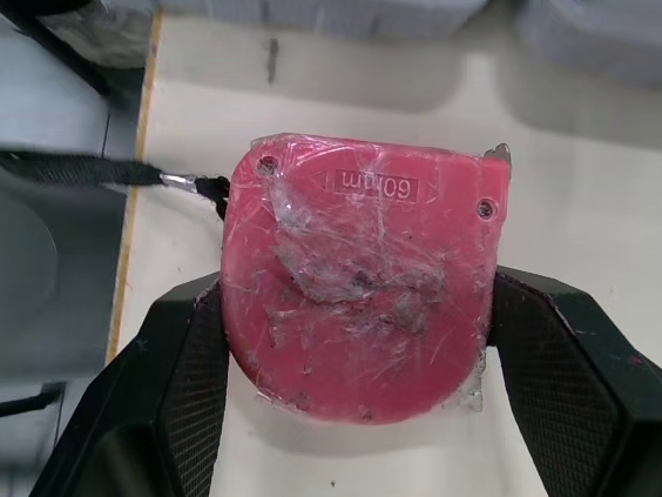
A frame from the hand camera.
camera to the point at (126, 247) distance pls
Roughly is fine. 103 millimeters
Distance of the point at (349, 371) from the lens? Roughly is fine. 87 millimeters
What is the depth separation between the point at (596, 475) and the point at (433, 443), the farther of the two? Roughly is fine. 42 millimeters
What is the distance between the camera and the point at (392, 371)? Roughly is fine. 88 millimeters
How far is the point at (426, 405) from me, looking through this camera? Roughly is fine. 89 millimeters
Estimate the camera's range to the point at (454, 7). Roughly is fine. 97 millimeters
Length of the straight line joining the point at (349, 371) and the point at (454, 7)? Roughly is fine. 77 millimeters
